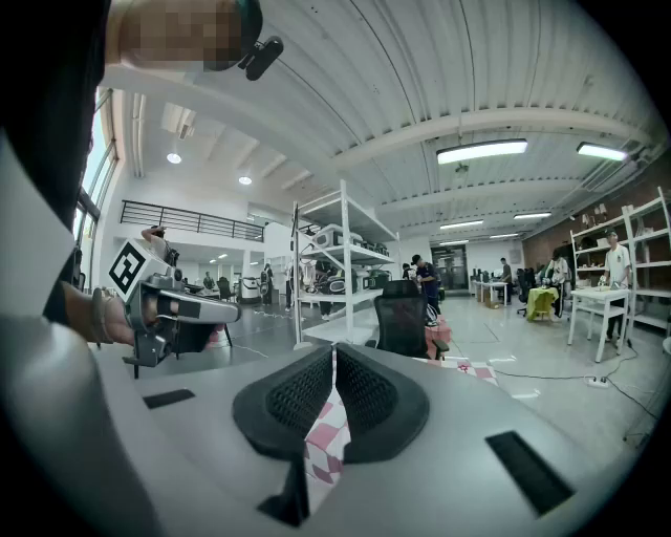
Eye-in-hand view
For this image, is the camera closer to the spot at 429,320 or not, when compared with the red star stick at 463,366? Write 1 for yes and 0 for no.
0
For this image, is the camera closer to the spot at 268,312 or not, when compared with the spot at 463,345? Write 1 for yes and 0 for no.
0
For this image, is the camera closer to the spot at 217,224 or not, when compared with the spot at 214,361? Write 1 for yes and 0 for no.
0
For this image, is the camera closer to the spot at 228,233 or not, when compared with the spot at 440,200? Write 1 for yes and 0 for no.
0
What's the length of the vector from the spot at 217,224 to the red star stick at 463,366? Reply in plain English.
Straight-line distance, the spot at 217,224 to the red star stick at 463,366: 7.47 metres.
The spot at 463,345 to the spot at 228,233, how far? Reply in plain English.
Measured point to point, the spot at 463,345 and the spot at 228,233 are 7.93 metres apart.
